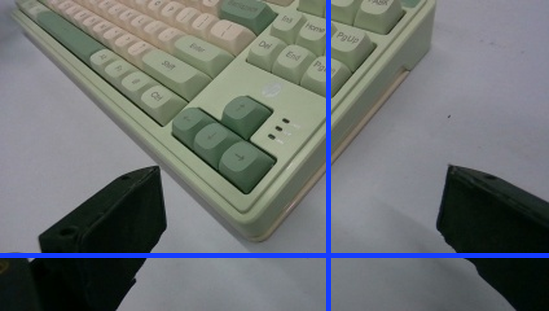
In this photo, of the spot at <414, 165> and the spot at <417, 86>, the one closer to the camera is the spot at <414, 165>.
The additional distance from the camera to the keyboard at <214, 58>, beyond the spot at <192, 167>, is 28 millimeters.
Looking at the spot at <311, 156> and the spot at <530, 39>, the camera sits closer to the spot at <311, 156>.
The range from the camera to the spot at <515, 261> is 63 millimeters.
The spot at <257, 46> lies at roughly 149 millimeters from the camera.
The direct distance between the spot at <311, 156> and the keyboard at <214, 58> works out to 80 millimeters.
